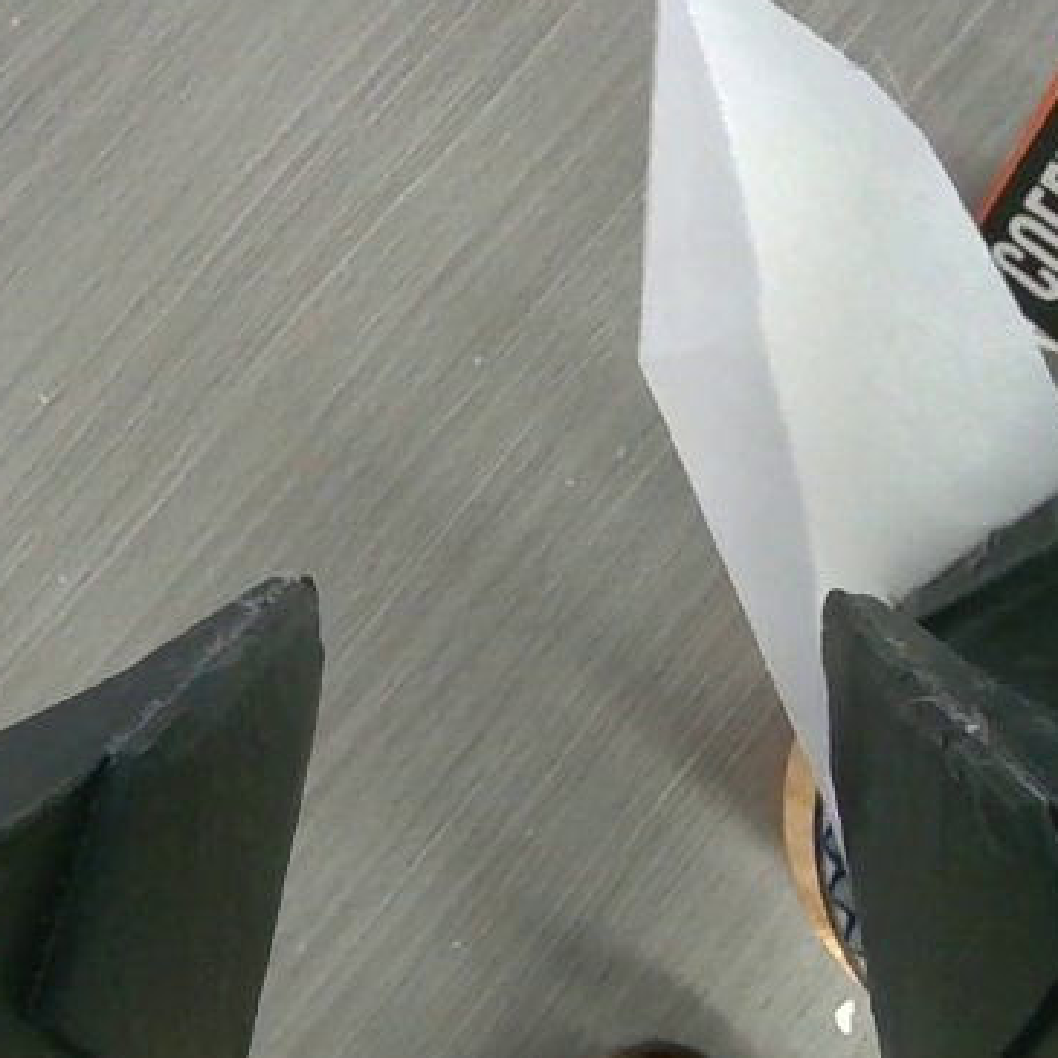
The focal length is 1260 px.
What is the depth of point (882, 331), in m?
0.13
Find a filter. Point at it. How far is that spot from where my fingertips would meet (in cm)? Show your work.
Where the fingertips would meet: pixel (566, 610), depth ≈ 14.9 cm
Filter: pixel (810, 337), depth ≈ 13.0 cm
Forward = object depth − fingertip depth = 13.0 − 14.9 = -1.9 cm
Right of the fingertips ≈ 2.5 cm
Down from the fingertips ≈ -3.0 cm
Distance = √(forward² + right² + down²) = √((-1.9)² + 2.5² + (-3.0)²) = 4.3 cm
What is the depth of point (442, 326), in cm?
47.3
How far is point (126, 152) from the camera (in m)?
0.50
